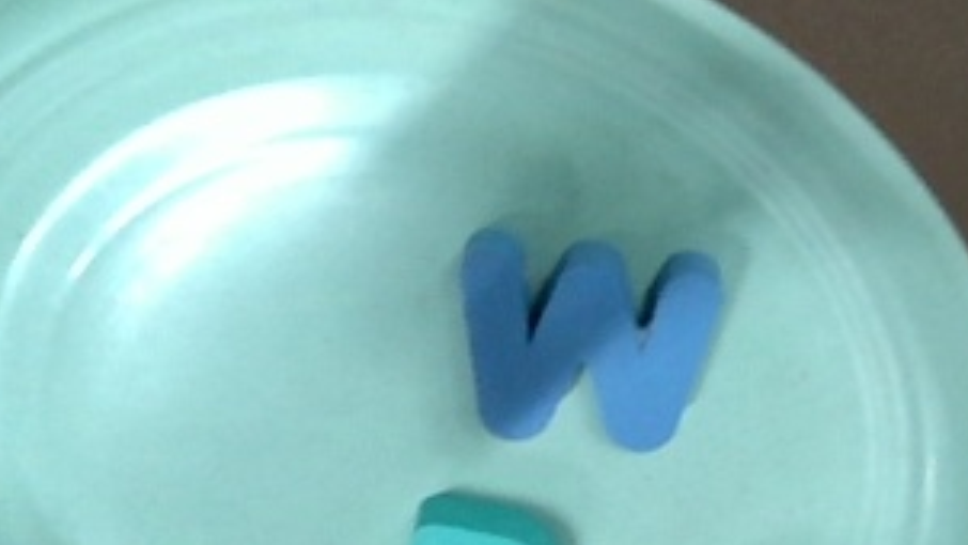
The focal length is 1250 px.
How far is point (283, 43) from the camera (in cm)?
17.4
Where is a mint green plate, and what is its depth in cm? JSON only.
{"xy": [75, 383], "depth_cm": 20.0}
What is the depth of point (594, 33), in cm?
16.9
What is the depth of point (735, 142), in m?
0.177
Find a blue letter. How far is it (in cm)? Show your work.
Location: (645, 363)
Opposite edges: (468, 329), (703, 358)
Apparent span = √((703 − 468)² + (358 − 329)²) = 237 px
Actual span ≈ 3.6 cm
Distance from the camera = focal length × actual span ÷ apparent span = 1250 × 3.6 ÷ 237 = 19.0 cm
